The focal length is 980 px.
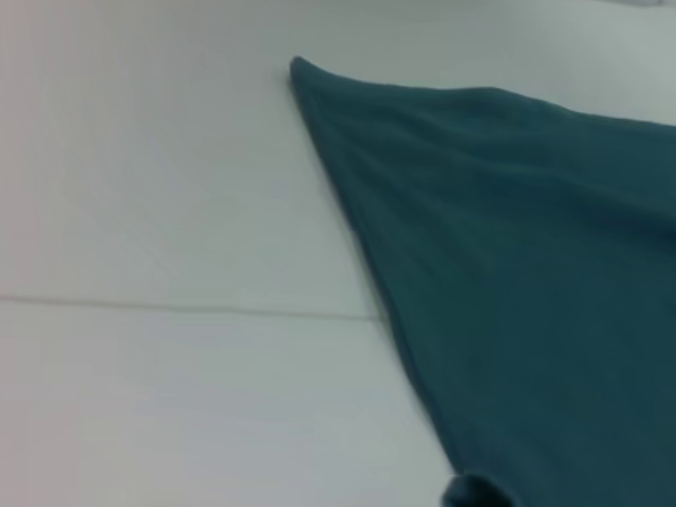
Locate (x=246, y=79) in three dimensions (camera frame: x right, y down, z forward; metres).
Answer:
(-0.055, -0.106, 0.598)

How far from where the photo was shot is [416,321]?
1.348 ft

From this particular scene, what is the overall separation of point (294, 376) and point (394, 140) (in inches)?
8.49

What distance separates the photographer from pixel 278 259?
1.422ft

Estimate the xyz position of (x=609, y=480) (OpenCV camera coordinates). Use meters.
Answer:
(0.098, 0.082, 0.349)

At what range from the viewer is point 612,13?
3.060 feet

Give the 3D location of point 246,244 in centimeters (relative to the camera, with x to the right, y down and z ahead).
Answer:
(-4.1, -0.4, 43.8)

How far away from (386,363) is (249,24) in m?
0.369

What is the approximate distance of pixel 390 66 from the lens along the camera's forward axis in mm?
675

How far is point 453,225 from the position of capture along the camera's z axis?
0.485 m

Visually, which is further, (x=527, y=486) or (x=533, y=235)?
(x=533, y=235)

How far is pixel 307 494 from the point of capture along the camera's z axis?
31.5cm

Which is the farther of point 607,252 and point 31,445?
point 607,252

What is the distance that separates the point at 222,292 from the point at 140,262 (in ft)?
0.120

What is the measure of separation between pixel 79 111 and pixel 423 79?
0.251 metres

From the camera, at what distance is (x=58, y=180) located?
0.449 meters

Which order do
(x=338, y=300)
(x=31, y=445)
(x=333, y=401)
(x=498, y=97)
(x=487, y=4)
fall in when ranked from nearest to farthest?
(x=31, y=445), (x=333, y=401), (x=338, y=300), (x=498, y=97), (x=487, y=4)

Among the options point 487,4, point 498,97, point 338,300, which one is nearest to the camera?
point 338,300

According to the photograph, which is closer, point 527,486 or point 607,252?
point 527,486

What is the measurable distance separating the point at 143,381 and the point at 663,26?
75.3cm

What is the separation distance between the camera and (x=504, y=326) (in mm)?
421

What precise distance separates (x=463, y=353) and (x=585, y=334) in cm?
6.6

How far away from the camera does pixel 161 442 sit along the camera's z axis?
0.322 m
